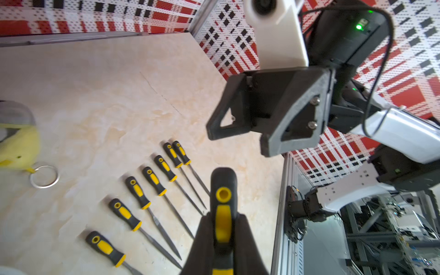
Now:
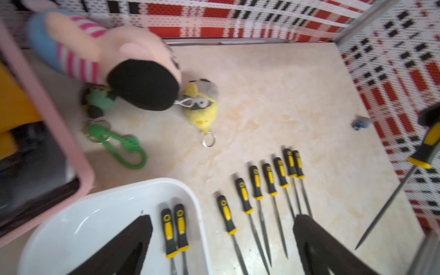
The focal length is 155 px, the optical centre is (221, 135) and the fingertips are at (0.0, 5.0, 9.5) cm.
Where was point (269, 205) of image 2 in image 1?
[162, 205]
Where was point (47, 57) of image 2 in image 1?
out of view
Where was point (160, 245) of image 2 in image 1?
out of view
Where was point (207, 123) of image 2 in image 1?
[24, 158]
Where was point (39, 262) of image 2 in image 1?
out of view
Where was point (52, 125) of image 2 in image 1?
out of view
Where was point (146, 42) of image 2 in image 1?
out of view
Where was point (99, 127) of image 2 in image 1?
out of view
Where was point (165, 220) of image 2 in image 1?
out of view
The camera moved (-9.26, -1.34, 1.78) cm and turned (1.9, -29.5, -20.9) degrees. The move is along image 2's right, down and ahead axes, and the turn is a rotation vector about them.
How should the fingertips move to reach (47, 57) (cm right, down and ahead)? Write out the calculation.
In image 1: out of view, so can't triangulate
Depth by eye ≈ 17.8 cm
Right of the camera ≈ -20.1 cm
Down from the camera ≈ -8.4 cm
Offset = (right, down, depth) - fingertips = (-20.1, -8.4, 17.8) - (0.0, 5.0, 9.5) = (-20.1, -13.4, 8.3) cm
Would the fingertips close on that exact spot? no
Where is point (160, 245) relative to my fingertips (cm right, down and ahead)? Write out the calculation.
In image 1: out of view, so can't triangulate
Depth by eye ≈ 22.8 cm
Right of the camera ≈ -9.1 cm
Down from the camera ≈ 15.1 cm
Offset = (right, down, depth) - fingertips = (-9.1, 15.1, 22.8) - (0.0, 5.0, 9.5) = (-9.1, 10.1, 13.3) cm
Would the fingertips close on that exact spot? no
